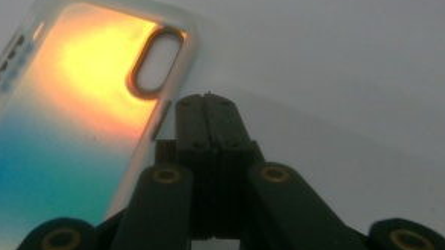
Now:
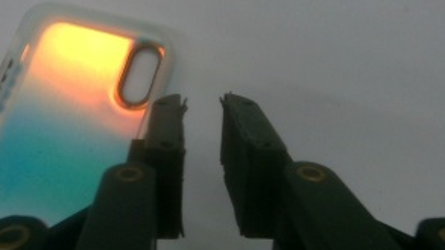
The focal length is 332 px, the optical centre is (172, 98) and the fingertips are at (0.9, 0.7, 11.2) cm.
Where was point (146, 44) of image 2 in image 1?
[168, 29]
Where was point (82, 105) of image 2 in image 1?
[92, 91]
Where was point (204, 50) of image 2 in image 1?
[229, 36]
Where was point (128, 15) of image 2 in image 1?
out of view
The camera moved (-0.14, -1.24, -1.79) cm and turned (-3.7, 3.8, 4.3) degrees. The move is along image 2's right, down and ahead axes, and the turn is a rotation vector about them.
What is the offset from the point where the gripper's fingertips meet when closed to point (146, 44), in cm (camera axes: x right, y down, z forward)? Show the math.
In image 1: (168, 29)
Lens distortion: small
Without the rotation = (168, 29) rotated by (3.7, -3.8, -4.3) degrees = (140, 7)
Shift in y = 7 - 44 = -37 px
Pixels from centre = 7 - 98 = -91 px
Depth = (focal length * move down - pixels from centre * move ahead) / shift = (332 * (-1.24) - (-91) * (-1.79)) / (-37) = (-411.68 - 162.89) / (-37) = -574.57 / (-37) = 15.5 cm
Right of the camera = (x - centre x) * depth / focal length = (146 - 172) * 15.5 / 332 = -1.2 cm
Down from the camera = (y - centre y) * depth / focal length = (44 - 98) * 15.5 / 332 = -2.5 cm
From the fingertips = (right, down, depth) - fingertips = (-1.2, -2.5, 15.5) - (0.9, 0.7, 11.2) = (-2.1, -3.2, 4.3) cm
If I closed now, would that point be between the fingertips? no
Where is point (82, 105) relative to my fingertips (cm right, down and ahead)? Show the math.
In image 1: (92, 91)
Lens distortion: small
Without the rotation = (92, 91) rotated by (3.7, -3.8, -4.3) degrees = (67, 76)
Shift in y = 76 - 105 = -29 px
Pixels from centre = 76 - 98 = -22 px
Depth = (focal length * move down - pixels from centre * move ahead) / shift = (332 * (-1.24) - (-22) * (-1.79)) / (-29) = (-411.68 - 39.38) / (-29) = -451.06 / (-29) = 15.6 cm
Right of the camera = (x - centre x) * depth / focal length = (82 - 172) * 15.6 / 332 = -4.2 cm
Down from the camera = (y - centre y) * depth / focal length = (105 - 98) * 15.6 / 332 = 0.3 cm
From the fingertips = (right, down, depth) - fingertips = (-4.2, 0.3, 15.6) - (0.9, 0.7, 11.2) = (-5.1, -0.4, 4.4) cm
If I closed now, would that point be between the fingertips? no
